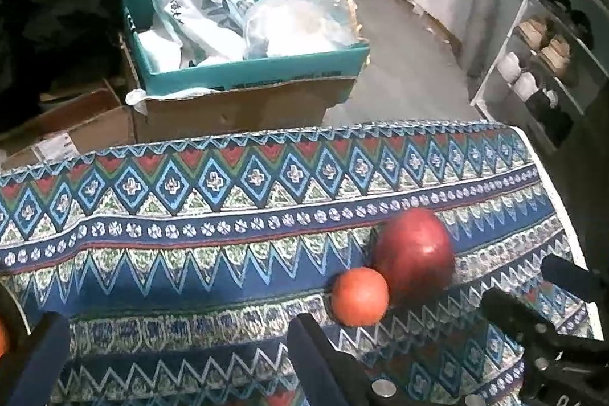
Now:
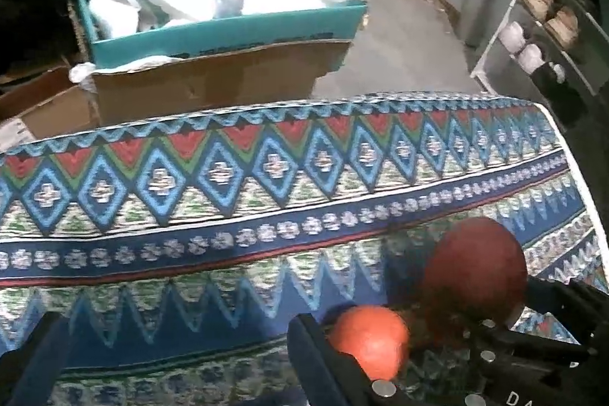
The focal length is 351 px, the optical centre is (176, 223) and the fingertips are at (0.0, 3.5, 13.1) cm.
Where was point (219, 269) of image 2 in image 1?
[255, 242]
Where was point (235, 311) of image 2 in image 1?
[267, 272]
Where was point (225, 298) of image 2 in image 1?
[260, 262]
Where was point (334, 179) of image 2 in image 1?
[336, 184]
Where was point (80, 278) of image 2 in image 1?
[158, 245]
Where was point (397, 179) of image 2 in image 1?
[384, 186]
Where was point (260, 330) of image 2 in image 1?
[285, 286]
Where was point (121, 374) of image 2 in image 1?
[187, 313]
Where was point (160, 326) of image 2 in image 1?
[214, 280]
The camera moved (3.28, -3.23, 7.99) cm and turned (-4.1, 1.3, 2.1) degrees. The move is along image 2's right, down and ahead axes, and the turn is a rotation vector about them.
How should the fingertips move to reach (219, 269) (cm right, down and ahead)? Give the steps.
Match in image 1: (255, 242)
Lens distortion: small
Corrected for the turn = (255, 242) rotated by (4.1, -1.3, -2.1) degrees = (247, 214)
Shift in y = 214 - 269 = -55 px
Pixels from centre = 214 - 223 = -9 px
Depth = (focal length · move down - pixels from centre · move ahead) / shift = (351 · (-3.23) - (-9) · 7.99) / (-55) = (-1133.73 - (-71.91)) / (-55) = -1061.82 / (-55) = 19.3 cm
Right of the camera = (x - centre x) · depth / focal length = (219 - 176) · 19.3 / 351 = 2.4 cm
Down from the camera = (y - centre y) · depth / focal length = (269 - 223) · 19.3 / 351 = 2.5 cm
Offset = (right, down, depth) - fingertips = (2.4, 2.5, 19.3) - (0.0, 3.5, 13.1) = (2.4, -1.0, 6.2) cm
Is that point where the fingertips would close? no
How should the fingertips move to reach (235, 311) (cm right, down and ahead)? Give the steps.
Match in image 1: (267, 272)
Lens distortion: small
Corrected for the turn = (267, 272) rotated by (4.1, -1.3, -2.1) degrees = (259, 243)
Shift in y = 243 - 311 = -68 px
Pixels from centre = 243 - 223 = 20 px
Depth = (focal length · move down - pixels from centre · move ahead) / shift = (351 · (-3.23) - 20 · 7.99) / (-68) = (-1133.73 - 159.8) / (-68) = -1293.53 / (-68) = 19.0 cm
Right of the camera ≈ 3.3 cm
Down from the camera ≈ 4.9 cm
Offset = (right, down, depth) - fingertips = (3.3, 4.9, 19.0) - (0.0, 3.5, 13.1) = (3.3, 1.4, 5.9) cm
Is that point where the fingertips would close? no
